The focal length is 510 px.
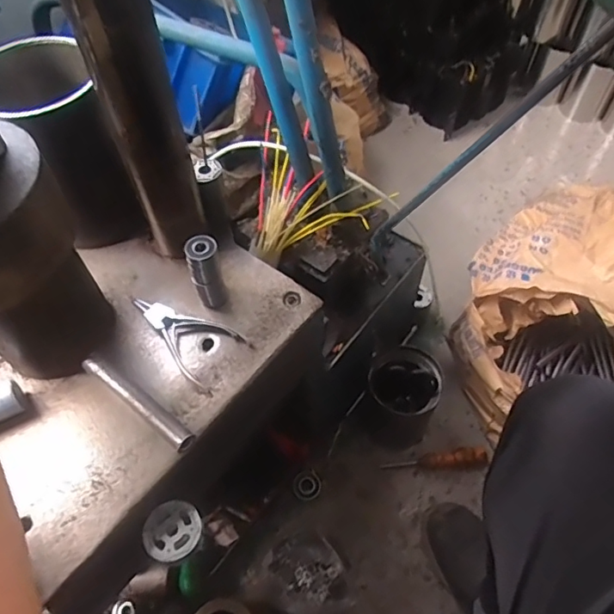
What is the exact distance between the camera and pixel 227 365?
0.524 meters

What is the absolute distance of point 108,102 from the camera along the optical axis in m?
0.441

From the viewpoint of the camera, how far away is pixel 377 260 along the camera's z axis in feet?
2.345

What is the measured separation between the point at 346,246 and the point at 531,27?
3.592ft

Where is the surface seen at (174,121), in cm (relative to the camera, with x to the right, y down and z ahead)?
(-12.5, -17.6, 48.7)

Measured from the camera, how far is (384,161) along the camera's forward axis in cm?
132.8

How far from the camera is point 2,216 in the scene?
1.134ft

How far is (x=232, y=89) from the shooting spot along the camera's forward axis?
2.538ft

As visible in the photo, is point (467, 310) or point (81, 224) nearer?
point (81, 224)

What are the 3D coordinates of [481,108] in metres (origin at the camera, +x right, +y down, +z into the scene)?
(0.481, -0.547, 1.417)

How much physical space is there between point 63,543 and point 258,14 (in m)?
0.534

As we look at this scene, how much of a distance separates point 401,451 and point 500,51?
3.581 feet

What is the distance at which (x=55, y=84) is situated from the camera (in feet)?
1.886

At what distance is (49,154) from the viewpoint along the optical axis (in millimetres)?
552

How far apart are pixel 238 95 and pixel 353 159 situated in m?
0.450

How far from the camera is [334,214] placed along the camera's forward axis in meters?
0.690

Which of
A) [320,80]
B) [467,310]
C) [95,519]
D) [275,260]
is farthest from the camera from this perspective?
[467,310]

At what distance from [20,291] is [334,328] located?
434 mm

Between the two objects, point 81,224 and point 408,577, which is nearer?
point 81,224

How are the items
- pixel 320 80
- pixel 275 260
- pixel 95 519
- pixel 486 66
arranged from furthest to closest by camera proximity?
pixel 486 66 → pixel 275 260 → pixel 320 80 → pixel 95 519

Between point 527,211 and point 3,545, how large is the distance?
1056 millimetres

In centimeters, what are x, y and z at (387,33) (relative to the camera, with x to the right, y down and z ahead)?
(20.9, -71.3, 133.7)

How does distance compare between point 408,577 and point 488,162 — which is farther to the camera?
point 488,162
